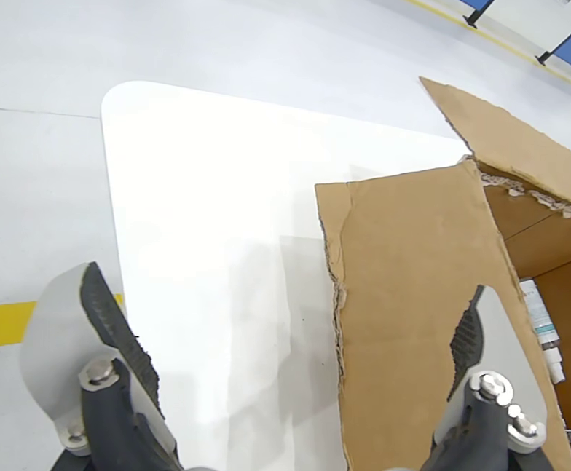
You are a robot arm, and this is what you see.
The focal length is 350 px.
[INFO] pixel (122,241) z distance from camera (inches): 11
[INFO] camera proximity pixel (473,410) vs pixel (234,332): pixel (473,410)
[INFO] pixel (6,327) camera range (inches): 30
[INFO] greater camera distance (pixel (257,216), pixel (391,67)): pixel (391,67)
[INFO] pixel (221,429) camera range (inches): 9
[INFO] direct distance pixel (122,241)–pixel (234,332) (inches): 4
